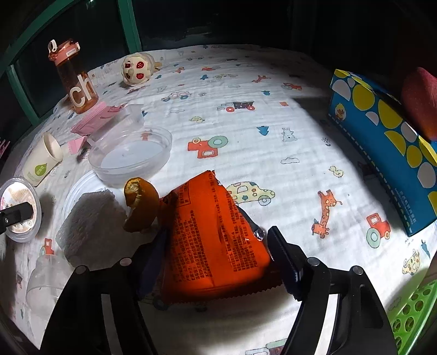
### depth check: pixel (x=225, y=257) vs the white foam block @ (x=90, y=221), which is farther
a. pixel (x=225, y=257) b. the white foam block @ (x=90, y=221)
b

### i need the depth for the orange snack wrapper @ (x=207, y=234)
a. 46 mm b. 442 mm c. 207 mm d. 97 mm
d

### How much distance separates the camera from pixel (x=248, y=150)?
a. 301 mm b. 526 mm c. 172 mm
c

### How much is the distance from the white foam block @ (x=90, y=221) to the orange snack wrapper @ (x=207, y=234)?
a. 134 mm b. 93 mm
a

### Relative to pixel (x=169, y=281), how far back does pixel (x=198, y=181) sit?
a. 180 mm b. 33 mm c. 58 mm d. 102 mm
b

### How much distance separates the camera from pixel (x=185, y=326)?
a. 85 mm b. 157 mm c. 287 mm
a

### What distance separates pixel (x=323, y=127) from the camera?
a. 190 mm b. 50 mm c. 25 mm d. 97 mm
a

